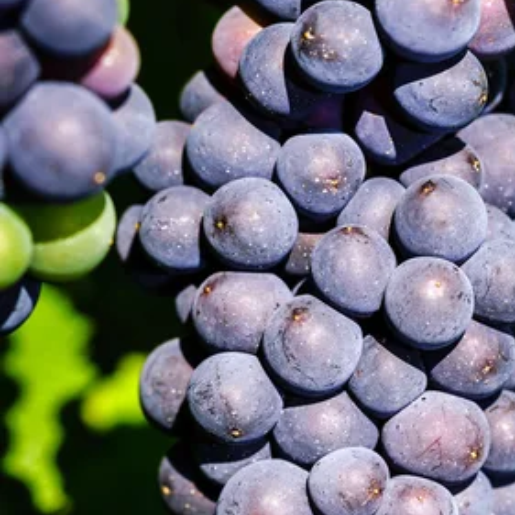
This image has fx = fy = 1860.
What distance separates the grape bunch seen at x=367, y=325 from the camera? 26.6 cm
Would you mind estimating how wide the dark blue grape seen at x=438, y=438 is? 1.5 cm
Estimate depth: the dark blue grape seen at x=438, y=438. 26.2 cm
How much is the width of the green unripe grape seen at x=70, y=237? 1.3 cm
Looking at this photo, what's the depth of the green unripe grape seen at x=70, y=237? 24.2 cm
